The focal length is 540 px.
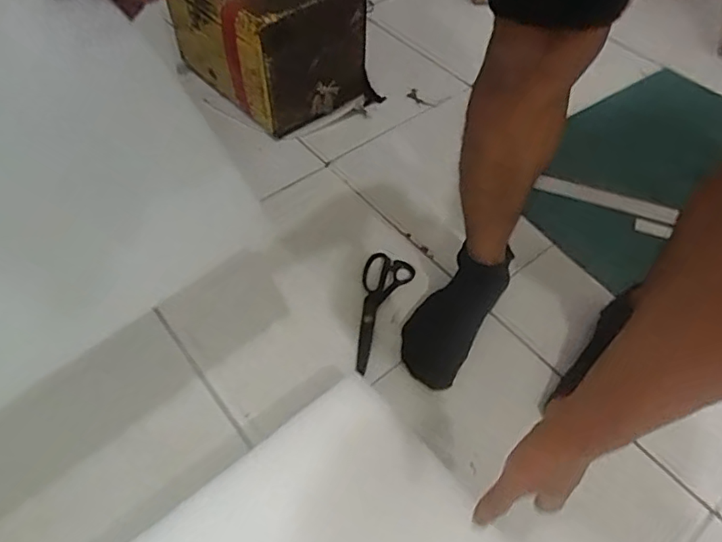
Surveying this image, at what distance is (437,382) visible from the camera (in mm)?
759

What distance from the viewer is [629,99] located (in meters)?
1.201

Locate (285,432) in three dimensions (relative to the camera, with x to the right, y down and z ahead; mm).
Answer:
(-91, 195, 650)

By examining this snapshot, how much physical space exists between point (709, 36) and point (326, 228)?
1.289 meters

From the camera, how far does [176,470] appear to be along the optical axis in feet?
2.324

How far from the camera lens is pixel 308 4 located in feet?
3.056

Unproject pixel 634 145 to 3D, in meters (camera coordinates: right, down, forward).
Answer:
(0.603, -0.276, 1.185)

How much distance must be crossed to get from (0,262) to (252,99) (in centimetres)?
67.6

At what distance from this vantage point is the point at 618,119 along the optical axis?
47.51 inches

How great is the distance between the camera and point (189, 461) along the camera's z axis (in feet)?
2.354

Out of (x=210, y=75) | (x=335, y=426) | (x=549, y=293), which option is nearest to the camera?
(x=335, y=426)

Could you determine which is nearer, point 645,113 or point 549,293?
point 549,293

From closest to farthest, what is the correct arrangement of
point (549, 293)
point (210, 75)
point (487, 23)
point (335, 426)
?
point (335, 426), point (549, 293), point (210, 75), point (487, 23)

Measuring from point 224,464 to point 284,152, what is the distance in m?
0.610

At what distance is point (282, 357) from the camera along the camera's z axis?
0.790 meters

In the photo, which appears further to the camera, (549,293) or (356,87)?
(356,87)

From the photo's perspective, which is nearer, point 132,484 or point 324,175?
point 132,484

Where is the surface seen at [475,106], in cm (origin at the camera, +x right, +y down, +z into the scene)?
(12.8, -18.3, 60.0)

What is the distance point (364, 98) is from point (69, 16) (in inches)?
30.09

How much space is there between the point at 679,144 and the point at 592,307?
0.541 meters

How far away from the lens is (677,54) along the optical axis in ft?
5.018

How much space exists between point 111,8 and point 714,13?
1657 mm

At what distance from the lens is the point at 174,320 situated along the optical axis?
82.7 centimetres
